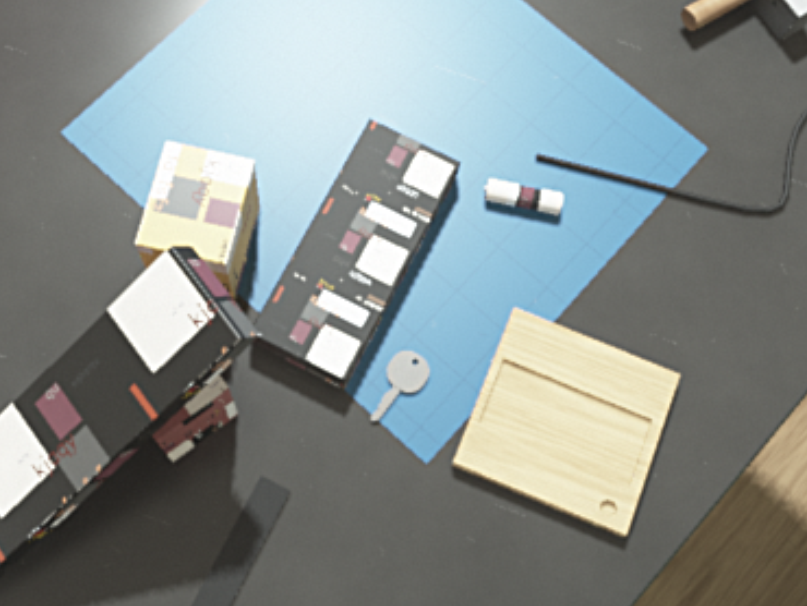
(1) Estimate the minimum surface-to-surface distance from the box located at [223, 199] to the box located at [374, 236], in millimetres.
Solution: 22 millimeters
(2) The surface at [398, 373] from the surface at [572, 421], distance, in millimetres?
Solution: 113 millimeters
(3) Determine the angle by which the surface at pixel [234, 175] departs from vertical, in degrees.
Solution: 89 degrees
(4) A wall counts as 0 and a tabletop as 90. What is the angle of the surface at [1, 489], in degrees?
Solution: 60 degrees
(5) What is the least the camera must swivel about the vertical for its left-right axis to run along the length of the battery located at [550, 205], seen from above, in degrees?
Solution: 11 degrees
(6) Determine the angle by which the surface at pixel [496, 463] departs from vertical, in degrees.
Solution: 89 degrees
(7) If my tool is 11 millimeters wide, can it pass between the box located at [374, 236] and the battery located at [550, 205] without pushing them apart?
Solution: yep
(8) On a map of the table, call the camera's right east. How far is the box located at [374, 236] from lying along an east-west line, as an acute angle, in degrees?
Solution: 64 degrees
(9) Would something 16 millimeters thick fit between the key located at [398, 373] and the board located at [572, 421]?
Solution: yep
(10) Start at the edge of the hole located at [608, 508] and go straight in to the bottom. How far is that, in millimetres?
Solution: 4 millimeters
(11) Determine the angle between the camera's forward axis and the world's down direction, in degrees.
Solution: 17 degrees
